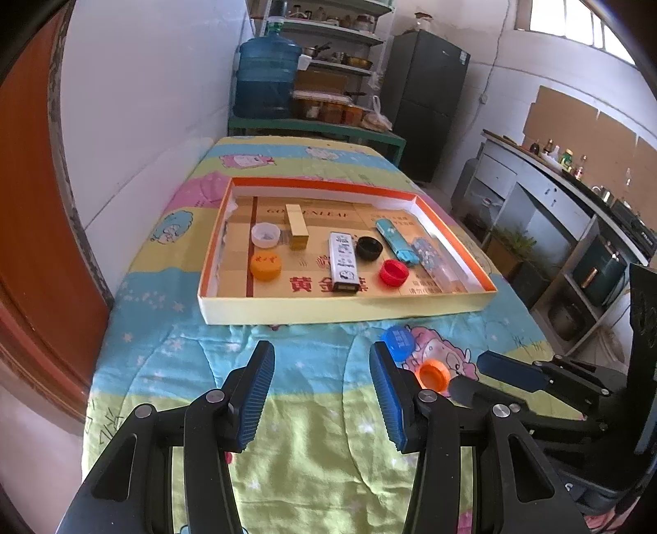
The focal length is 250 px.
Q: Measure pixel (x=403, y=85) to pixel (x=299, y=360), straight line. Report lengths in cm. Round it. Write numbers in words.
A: two hundred twenty-one centimetres
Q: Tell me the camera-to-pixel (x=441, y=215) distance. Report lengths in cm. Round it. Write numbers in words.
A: forty-four centimetres
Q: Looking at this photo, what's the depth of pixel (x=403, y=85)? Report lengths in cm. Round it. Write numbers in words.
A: one hundred fifty-one centimetres
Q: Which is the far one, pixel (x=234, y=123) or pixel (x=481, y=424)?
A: pixel (x=234, y=123)
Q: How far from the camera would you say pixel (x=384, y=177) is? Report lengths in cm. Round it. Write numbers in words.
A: fifty-three centimetres
